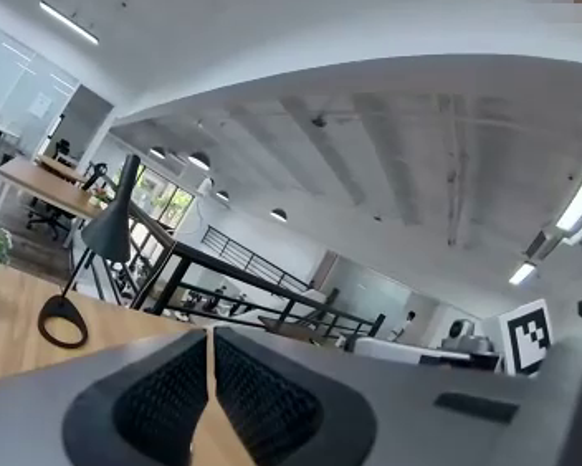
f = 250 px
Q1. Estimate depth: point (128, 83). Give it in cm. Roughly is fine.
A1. Close to 378 centimeters.

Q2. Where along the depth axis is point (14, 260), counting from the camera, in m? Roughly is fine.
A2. About 1.26 meters from the camera.

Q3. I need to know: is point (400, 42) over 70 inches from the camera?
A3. no

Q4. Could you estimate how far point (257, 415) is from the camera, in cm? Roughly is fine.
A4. I'd say 8 centimeters.

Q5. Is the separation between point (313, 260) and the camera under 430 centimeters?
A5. no

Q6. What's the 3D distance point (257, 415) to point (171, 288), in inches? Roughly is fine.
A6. roughly 60 inches

